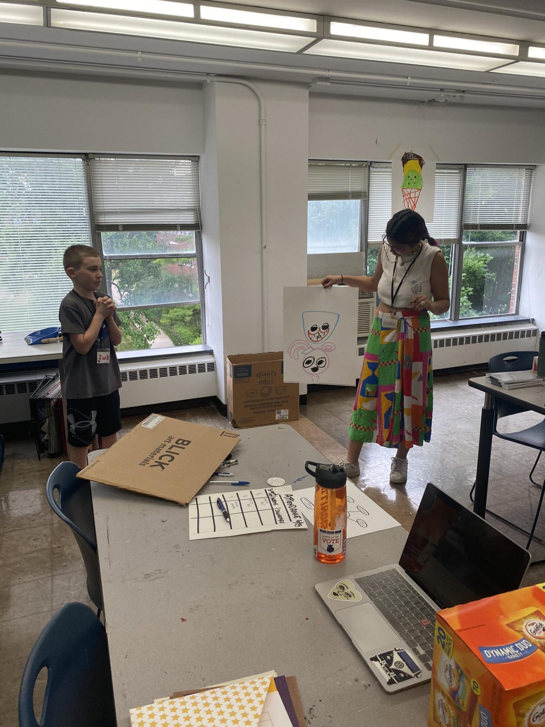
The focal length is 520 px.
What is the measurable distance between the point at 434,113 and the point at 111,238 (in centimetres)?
328

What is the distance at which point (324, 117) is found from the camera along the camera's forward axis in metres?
4.56

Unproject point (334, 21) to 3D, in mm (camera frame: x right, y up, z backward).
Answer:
(330, 1816, -2738)

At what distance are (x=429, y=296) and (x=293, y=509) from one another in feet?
5.79

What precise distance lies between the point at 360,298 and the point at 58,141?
115 inches

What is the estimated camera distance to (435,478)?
11.0 feet

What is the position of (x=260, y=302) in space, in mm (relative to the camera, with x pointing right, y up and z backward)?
(-103, 522, -4387)

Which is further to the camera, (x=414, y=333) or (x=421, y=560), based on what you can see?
(x=414, y=333)

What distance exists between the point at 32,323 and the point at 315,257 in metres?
2.55

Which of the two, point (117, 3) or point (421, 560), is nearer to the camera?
point (421, 560)

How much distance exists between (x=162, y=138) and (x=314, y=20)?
5.92 ft

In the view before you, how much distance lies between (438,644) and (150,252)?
164 inches

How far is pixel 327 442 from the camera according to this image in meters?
3.91

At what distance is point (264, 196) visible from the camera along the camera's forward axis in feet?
13.7

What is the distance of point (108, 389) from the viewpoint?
284cm

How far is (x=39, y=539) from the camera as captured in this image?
275 cm

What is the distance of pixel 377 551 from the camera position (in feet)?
4.22

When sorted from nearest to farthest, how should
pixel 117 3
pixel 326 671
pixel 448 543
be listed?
pixel 326 671 < pixel 448 543 < pixel 117 3

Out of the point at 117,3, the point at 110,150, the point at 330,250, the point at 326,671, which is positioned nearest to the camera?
the point at 326,671

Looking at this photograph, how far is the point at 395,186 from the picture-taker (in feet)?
15.9

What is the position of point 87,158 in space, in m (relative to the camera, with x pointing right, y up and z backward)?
(-1.47, 1.63, -4.10)

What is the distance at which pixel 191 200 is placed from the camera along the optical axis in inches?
177

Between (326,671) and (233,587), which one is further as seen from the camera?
(233,587)
